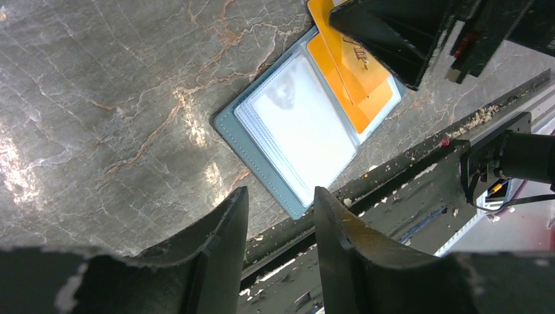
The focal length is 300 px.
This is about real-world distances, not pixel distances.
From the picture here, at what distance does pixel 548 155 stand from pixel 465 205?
11.0 centimetres

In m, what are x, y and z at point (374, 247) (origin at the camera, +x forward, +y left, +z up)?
(0.075, -0.025, -0.023)

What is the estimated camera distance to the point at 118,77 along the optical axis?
0.516 feet

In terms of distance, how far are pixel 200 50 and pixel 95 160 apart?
0.276ft

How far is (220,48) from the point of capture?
0.184 metres

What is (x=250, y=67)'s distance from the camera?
0.644 ft

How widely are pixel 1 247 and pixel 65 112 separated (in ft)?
0.229

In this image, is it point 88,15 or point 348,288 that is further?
point 88,15

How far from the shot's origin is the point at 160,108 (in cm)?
17.1

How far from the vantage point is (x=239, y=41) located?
19.0 cm

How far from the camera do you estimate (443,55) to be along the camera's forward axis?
312 millimetres

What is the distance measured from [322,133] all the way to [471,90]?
0.833 ft

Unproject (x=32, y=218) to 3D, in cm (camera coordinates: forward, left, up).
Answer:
(14.7, 11.9, -3.0)

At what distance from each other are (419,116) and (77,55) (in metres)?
0.292

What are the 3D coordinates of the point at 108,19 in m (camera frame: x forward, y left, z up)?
(0.151, 0.085, 0.069)

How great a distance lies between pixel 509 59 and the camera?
40.3 cm

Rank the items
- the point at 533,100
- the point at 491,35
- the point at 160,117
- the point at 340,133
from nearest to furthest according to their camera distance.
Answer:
the point at 491,35, the point at 160,117, the point at 340,133, the point at 533,100

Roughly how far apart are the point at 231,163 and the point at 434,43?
139 mm

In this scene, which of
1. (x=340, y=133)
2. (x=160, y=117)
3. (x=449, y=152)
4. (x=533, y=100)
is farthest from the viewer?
(x=533, y=100)

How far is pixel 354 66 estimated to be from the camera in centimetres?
23.2

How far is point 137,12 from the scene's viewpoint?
158 mm

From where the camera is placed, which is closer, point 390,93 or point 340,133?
point 340,133

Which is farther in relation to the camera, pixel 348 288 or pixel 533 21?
pixel 533 21
